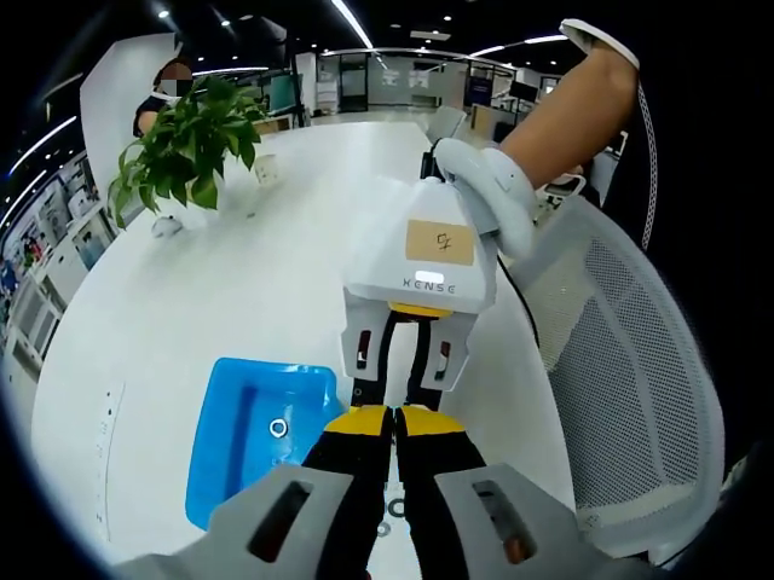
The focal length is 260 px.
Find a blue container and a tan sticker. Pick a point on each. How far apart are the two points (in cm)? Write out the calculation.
Blue container: at (254, 399), depth: about 21.9 cm
Tan sticker: at (431, 241), depth: about 9.1 cm
Offset across the image: about 20.4 cm
Depth offset = 21.9 - 9.1 = 12.8 cm
Total distance = sqrt(offset across the image^2 + depth offset^2) = sqrt(20.4^2 + 12.8^2) = 24.1 cm
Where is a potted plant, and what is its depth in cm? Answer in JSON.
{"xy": [208, 126], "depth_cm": 29.2}
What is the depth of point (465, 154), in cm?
8.9
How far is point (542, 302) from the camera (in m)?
0.320
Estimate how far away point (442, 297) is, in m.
0.091
